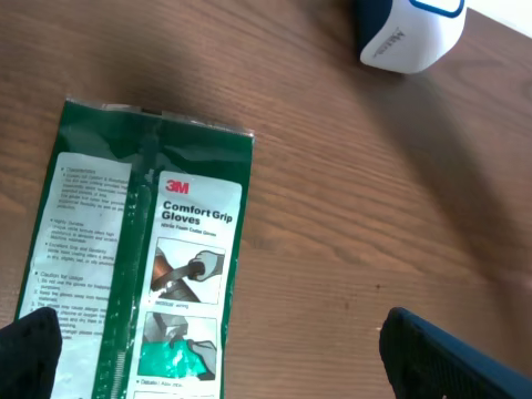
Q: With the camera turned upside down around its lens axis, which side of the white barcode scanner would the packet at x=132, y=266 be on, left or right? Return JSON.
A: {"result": "right"}
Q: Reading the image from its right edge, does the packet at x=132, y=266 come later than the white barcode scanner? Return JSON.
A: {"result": "yes"}
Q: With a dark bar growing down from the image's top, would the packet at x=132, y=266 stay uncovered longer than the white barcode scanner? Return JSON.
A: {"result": "yes"}
